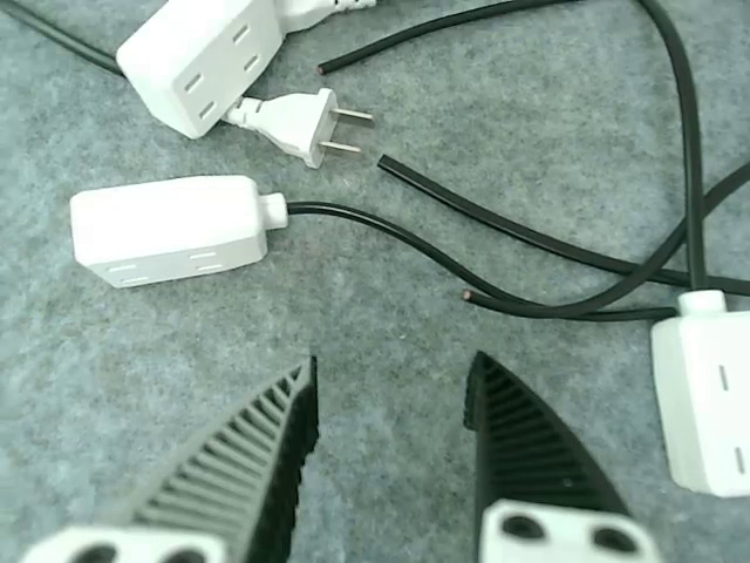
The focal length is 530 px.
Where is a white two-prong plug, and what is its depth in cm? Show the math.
Pixel: (298, 122)
Opposite edges: (283, 150), (313, 94)
Apparent size = sqrt((313 - 283)^2 + (150 - 94)^2) = 64 px
Physical size: about 2.1 cm
Depth = focal length * physical size / apparent size = 530 * 2.1 / 64 = 17.4 cm
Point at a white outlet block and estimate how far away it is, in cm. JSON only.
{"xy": [199, 53], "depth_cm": 15.8}
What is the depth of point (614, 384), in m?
0.17
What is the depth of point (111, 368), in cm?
16.2
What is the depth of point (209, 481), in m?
0.09
